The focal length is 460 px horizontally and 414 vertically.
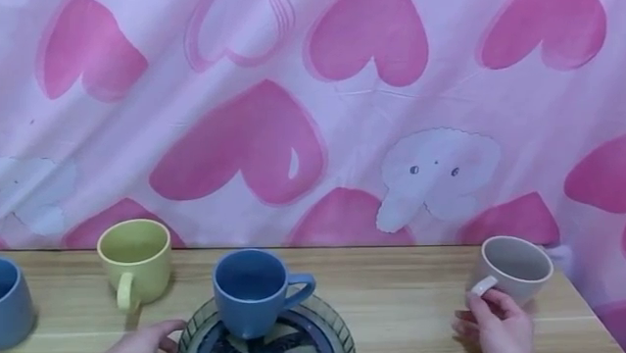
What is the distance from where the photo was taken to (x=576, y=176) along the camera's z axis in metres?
0.72

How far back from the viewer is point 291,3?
1.636 feet

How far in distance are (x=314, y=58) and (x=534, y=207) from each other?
1.521 ft

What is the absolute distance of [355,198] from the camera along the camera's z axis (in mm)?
699

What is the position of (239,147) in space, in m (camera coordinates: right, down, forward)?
(-0.104, -0.044, 0.631)

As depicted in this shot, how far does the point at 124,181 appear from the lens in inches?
23.88

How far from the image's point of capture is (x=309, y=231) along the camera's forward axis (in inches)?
28.24

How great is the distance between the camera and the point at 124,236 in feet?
1.86

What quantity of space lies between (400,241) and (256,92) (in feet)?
1.18

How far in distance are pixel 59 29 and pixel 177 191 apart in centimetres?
27.4

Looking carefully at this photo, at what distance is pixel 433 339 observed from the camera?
653 millimetres

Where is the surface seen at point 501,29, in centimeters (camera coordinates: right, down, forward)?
(22.9, -19.8, 57.5)

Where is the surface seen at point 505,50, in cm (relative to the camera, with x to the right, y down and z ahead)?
(24.0, -17.5, 59.2)

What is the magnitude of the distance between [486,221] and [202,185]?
0.46m

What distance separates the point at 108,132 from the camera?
56.1 centimetres

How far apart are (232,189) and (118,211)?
0.17m

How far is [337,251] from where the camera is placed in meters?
0.74

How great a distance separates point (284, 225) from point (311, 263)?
7.9cm
